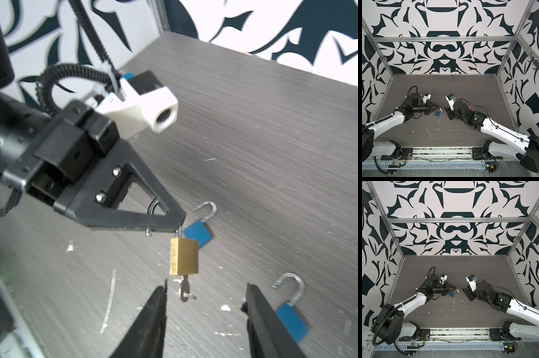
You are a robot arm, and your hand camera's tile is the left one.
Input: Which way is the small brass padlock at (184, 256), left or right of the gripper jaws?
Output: left
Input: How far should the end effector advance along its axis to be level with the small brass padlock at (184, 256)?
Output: approx. 2.3 inches
